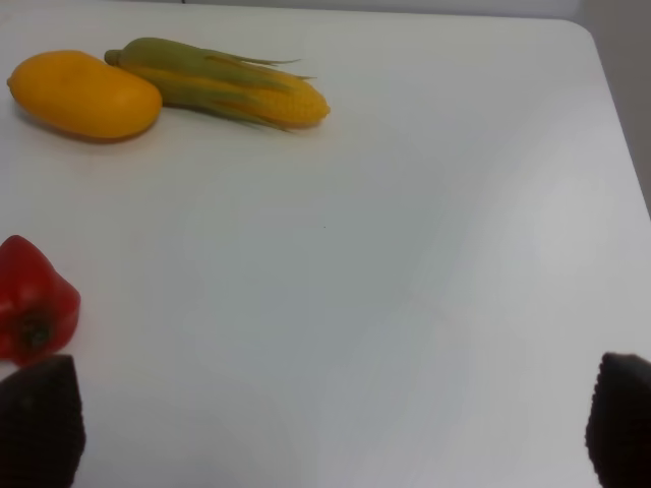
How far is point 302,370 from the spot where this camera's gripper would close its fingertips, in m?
0.26

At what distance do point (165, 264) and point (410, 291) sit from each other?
16.6 centimetres

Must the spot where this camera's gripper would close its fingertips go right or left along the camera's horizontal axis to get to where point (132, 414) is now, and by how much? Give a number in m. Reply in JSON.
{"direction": "left", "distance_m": 0.113}

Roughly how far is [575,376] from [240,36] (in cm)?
41.8

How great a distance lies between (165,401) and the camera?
36.0 centimetres

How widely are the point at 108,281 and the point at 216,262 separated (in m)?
0.07

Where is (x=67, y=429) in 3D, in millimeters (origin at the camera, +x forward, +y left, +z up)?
(113, 47, -33)

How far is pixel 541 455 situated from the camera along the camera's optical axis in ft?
1.11

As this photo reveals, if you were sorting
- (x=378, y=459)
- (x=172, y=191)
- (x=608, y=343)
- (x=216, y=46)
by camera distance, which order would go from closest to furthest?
(x=378, y=459) → (x=608, y=343) → (x=172, y=191) → (x=216, y=46)

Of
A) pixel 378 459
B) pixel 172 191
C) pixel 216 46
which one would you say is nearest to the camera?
pixel 378 459

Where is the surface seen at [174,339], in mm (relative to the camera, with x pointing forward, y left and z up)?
(385, 95, -58)

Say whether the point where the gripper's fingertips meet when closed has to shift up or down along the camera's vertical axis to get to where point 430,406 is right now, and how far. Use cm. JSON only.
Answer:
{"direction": "down", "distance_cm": 6.2}

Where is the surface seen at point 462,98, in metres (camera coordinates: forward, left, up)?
(0.526, -0.114, 0.124)

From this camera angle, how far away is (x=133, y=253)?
42.8 centimetres

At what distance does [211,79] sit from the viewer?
1.572ft

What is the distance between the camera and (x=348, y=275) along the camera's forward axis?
1.356 ft

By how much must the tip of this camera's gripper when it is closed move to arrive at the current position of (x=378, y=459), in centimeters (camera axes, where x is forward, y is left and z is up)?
(21.7, -2.5, -8.6)

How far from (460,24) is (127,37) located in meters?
0.31

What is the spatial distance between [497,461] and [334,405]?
93 mm

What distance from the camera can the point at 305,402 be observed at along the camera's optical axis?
35.8 centimetres

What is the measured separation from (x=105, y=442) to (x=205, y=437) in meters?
0.06

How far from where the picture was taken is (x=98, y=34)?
58.8 centimetres

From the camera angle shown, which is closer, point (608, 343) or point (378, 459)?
point (378, 459)

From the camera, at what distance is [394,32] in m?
0.59

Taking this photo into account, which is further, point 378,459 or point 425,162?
point 425,162

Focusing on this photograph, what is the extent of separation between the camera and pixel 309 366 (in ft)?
1.22

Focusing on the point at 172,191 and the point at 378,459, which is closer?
the point at 378,459
